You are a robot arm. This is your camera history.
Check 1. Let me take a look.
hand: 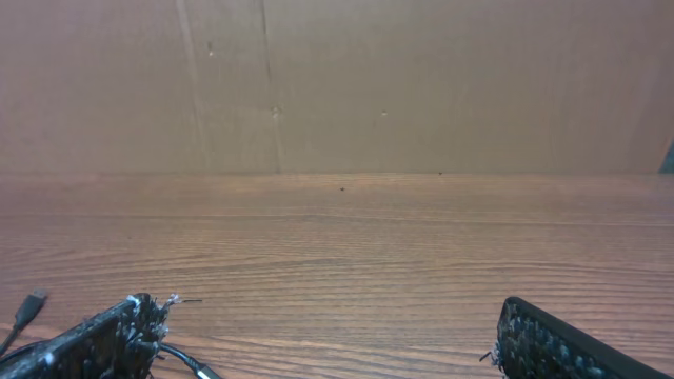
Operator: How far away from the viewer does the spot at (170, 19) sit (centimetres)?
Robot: Looks like 56.6 centimetres.
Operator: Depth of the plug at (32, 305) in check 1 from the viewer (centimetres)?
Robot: Approximately 35.7 centimetres.
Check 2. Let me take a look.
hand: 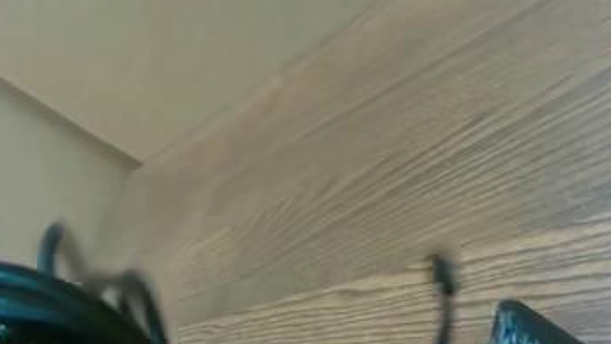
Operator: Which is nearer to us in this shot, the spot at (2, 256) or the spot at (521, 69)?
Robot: The spot at (521, 69), I think.
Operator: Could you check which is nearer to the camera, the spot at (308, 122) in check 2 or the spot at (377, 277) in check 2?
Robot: The spot at (377, 277) in check 2 is nearer the lens.
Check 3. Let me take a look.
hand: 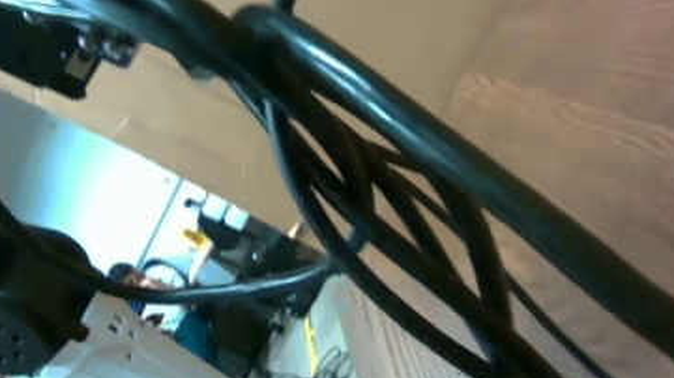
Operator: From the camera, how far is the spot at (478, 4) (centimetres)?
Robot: Maybe 101.5 centimetres.
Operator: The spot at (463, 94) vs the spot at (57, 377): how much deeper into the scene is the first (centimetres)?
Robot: That's about 57.9 centimetres.
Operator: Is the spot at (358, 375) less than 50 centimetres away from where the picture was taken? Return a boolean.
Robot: false
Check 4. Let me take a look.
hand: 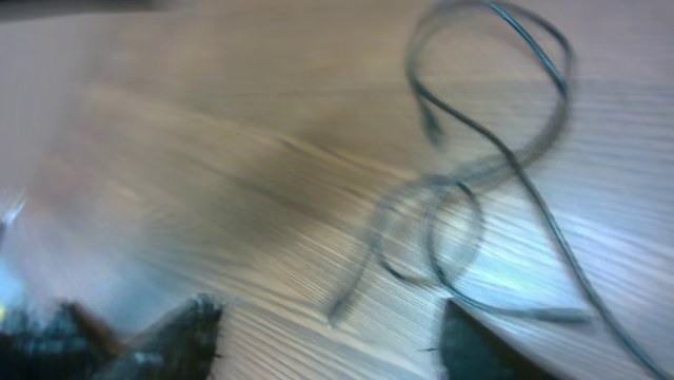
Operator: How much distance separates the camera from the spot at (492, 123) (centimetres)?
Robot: 32.9 centimetres from the camera.
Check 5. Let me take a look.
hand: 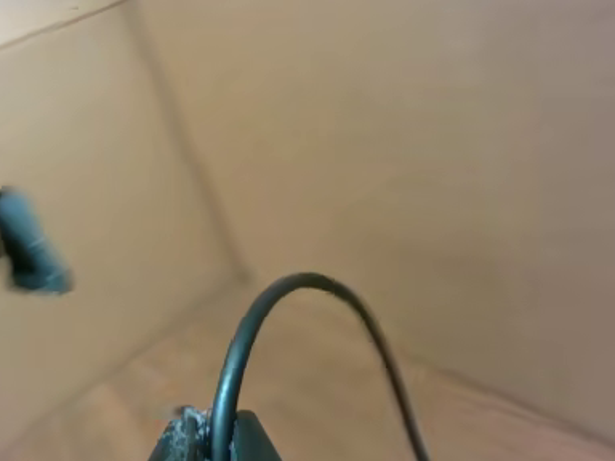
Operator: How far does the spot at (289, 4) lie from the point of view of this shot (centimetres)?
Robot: 61.9 centimetres, roughly.
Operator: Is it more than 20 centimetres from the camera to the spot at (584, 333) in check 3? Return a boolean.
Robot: true
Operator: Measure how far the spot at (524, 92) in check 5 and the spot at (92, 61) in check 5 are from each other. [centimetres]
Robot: Approximately 82.2 centimetres.
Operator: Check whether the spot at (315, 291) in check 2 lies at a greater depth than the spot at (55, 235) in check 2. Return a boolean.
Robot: false
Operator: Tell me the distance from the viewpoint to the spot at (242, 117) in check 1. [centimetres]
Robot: The depth is 62.2 centimetres.
